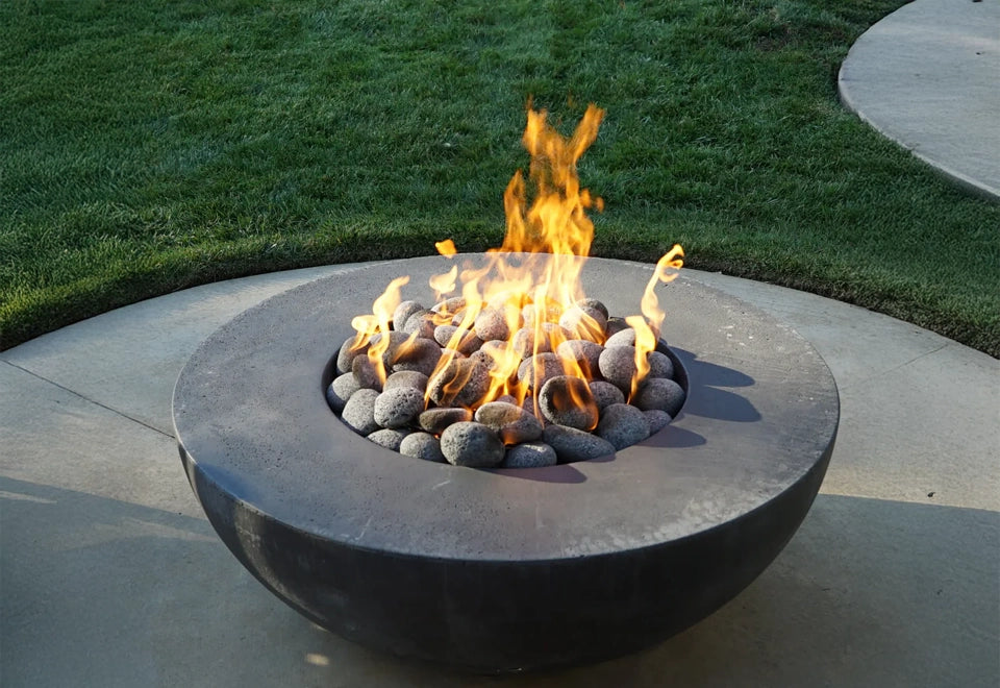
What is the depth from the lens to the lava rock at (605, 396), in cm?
290.2
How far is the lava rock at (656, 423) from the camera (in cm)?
284.4
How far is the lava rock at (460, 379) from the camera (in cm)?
287.9
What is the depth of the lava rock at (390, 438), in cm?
277.1
